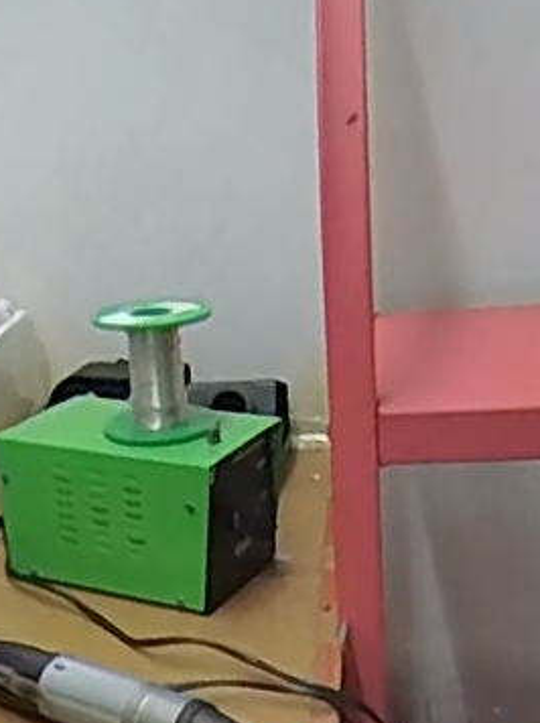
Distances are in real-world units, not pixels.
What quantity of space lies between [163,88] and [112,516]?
0.989 ft

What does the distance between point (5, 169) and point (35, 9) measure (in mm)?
144

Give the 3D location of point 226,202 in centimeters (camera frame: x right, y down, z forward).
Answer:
(-3.1, -11.1, 85.3)

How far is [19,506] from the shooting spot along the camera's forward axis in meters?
0.72

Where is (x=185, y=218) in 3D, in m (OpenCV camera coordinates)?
(-0.063, -0.104, 0.887)

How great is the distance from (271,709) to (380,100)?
1.808ft

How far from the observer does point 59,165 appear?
0.92 m

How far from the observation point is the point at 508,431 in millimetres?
626

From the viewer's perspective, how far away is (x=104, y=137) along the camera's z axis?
0.88 meters

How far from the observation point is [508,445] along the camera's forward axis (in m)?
0.63

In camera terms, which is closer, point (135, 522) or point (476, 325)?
point (135, 522)

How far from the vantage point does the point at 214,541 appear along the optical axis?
26.95 inches

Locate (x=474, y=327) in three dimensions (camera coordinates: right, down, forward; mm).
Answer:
(141, -22, 836)

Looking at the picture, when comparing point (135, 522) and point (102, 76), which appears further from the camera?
point (102, 76)

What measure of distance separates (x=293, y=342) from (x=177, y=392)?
23.3 centimetres

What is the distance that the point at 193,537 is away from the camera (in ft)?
2.20

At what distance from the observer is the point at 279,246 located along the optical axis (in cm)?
85.5

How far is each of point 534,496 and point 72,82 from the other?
18.27 inches

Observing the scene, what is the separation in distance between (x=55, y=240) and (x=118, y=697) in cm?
50.4

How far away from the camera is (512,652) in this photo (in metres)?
1.03
